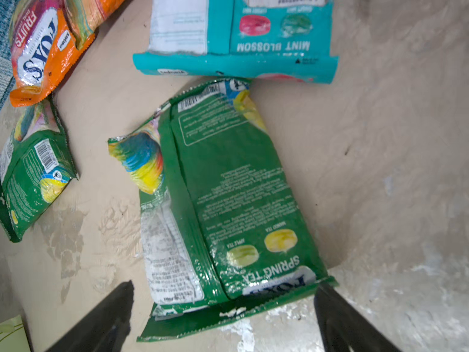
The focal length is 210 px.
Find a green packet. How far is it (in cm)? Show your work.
Location: (231, 259)
Endpoints: (152, 116), (239, 318)
Span in the image = sqrt((239 - 152)**2 + (318 - 116)**2) = 220 px
Real span ~ 13.5 cm
Depth = focal length * real span / span in the image = 210 * 13.5 / 220 = 12.9 cm
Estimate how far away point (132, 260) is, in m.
0.201
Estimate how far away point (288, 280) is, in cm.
11.2
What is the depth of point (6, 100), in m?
0.355
